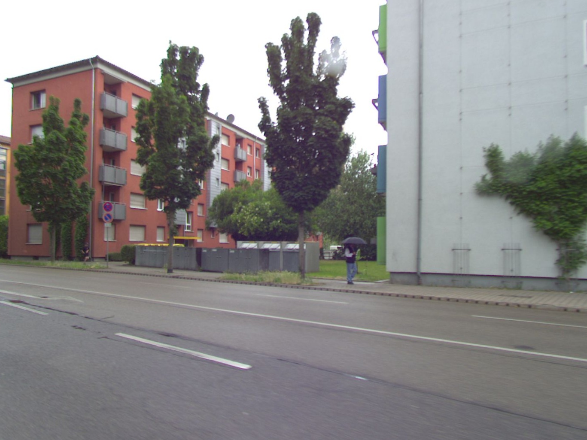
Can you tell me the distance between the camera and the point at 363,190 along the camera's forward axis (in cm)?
4314

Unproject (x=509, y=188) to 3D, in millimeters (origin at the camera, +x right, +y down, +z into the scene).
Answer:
(7219, -1020, 14779)

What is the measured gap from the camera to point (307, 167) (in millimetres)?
16454

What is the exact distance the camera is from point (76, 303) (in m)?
10.9

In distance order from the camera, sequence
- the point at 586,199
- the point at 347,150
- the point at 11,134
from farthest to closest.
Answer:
the point at 11,134, the point at 347,150, the point at 586,199

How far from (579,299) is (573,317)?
3.31m

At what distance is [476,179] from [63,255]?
3021 centimetres

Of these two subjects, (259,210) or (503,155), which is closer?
(503,155)

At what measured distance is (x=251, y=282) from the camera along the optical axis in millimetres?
17171

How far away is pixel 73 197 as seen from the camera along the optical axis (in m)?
28.1

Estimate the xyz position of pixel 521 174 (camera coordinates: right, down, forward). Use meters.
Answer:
(7.58, -1.49, 14.75)

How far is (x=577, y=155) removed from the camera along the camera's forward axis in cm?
1410

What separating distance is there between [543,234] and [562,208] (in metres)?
0.97

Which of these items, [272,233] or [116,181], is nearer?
[272,233]

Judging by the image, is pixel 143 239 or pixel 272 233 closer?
pixel 272 233

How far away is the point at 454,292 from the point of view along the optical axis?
13.9 m

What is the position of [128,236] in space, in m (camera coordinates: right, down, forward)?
(-13.79, 1.34, 35.09)

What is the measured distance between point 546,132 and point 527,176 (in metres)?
1.53

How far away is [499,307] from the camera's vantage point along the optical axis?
36.9 feet

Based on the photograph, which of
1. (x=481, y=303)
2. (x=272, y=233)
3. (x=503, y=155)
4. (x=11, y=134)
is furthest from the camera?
(x=11, y=134)

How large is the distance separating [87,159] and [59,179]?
653 cm

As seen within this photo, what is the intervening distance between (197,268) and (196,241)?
65.2 feet

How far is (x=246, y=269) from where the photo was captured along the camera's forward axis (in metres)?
21.2
